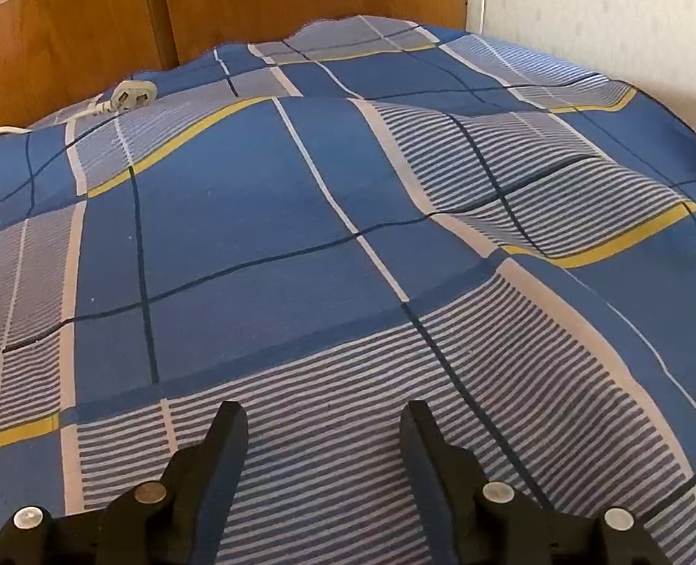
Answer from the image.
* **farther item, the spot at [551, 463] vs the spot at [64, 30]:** The spot at [64, 30]
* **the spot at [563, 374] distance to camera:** 11.3 centimetres
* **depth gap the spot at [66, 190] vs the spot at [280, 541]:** 12.5 centimetres
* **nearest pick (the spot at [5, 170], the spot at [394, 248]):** The spot at [394, 248]
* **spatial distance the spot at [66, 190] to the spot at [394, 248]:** 20.6 centimetres
